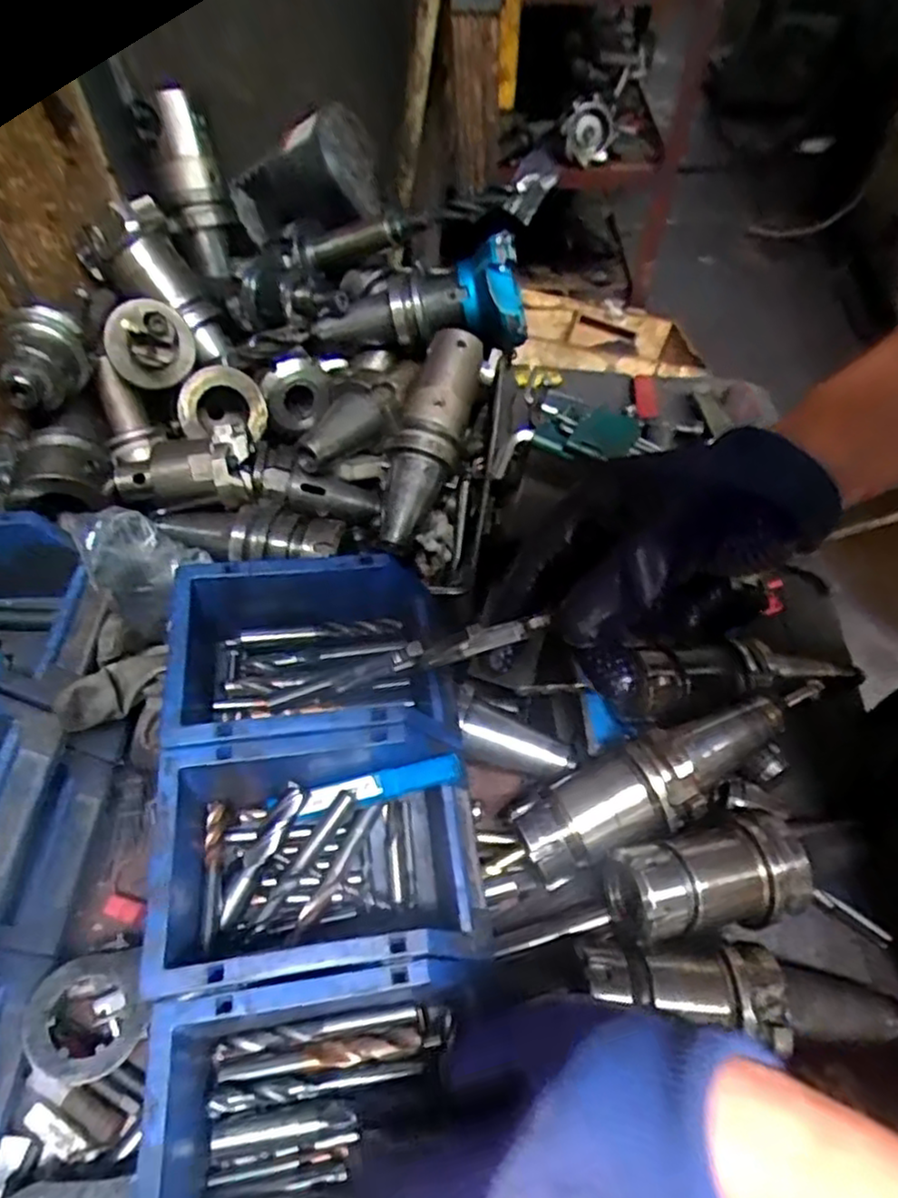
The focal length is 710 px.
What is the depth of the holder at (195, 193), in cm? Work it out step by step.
Edge pixels: (162, 87), (222, 278)
Physical size ≈ 17.7 cm
Apparent size = √((222 - 162)² + (278 - 87)²) = 200 px
Depth = focal length × physical size / apparent size = 710 × 17.7 / 200 = 62.8 cm
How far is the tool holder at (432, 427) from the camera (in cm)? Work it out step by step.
Edge pixels: (461, 330), (396, 551)
Physical size ≈ 17.2 cm
Apparent size = √((461 - 396)² + (551 - 330)²) = 230 px
Depth = focal length × physical size / apparent size = 710 × 17.2 / 230 = 53.1 cm
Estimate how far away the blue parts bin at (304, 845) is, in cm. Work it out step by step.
Edge pixels: (149, 871), (479, 871)
Physical size ≈ 16.3 cm
Apparent size = 479 - 149 = 330 px
Depth = focal length × physical size / apparent size = 710 × 16.3 / 330 = 35.1 cm
